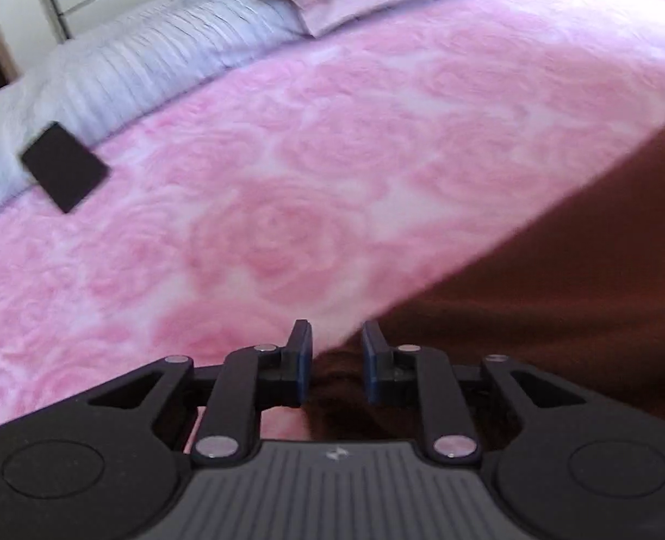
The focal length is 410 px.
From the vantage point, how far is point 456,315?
0.173 metres

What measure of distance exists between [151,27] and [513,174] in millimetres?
542

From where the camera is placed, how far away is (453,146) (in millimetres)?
286

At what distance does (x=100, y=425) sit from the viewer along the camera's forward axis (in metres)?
0.063

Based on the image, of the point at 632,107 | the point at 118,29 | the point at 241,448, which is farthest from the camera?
the point at 118,29

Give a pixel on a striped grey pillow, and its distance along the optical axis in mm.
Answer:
[138,64], 453 mm

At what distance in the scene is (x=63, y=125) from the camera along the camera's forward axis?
1.388 ft

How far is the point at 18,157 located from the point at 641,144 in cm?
68.2

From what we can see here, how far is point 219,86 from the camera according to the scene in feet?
1.562

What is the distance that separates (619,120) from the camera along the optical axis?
0.871 ft

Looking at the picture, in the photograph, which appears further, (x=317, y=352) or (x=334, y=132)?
(x=334, y=132)

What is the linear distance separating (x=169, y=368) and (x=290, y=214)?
0.623 feet

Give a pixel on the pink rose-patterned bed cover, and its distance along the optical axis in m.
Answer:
[322, 146], 0.322 m

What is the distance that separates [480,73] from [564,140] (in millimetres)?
148

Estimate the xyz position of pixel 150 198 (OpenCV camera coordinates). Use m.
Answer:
(-0.162, -0.061, 0.331)

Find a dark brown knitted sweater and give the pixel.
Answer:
(643, 277)

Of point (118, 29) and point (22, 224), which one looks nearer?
point (22, 224)

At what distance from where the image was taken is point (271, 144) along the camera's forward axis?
0.342m

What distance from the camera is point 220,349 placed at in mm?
202

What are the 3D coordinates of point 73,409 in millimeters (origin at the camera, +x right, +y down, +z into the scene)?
(-51, 28, 65)
